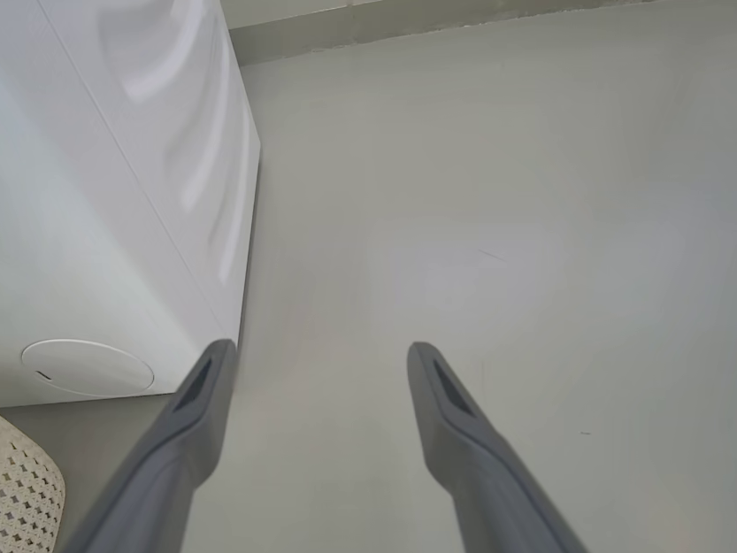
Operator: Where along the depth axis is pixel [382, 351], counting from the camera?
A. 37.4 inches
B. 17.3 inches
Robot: B
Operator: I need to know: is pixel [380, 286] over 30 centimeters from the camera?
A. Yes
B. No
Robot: A
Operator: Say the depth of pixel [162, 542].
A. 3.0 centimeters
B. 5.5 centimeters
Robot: B
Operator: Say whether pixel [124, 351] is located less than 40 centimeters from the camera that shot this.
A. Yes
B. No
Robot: A
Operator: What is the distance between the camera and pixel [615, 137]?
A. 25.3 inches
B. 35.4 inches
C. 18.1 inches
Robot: A
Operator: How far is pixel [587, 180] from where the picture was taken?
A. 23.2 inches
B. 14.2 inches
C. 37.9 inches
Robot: A
